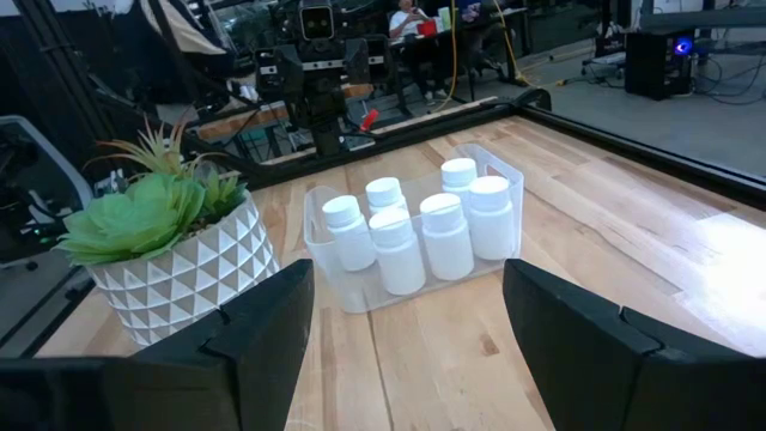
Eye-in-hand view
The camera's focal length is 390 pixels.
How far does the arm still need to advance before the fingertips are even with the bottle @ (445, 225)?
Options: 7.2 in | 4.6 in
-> 7.2 in
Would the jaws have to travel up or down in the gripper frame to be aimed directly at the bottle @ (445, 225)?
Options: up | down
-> down
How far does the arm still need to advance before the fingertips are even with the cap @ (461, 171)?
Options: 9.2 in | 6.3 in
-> 9.2 in
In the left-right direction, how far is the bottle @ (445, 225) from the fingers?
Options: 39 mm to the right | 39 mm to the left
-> 39 mm to the right
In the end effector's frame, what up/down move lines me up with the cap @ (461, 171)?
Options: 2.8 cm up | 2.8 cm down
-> 2.8 cm down
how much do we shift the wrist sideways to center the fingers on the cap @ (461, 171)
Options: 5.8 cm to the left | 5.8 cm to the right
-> 5.8 cm to the right
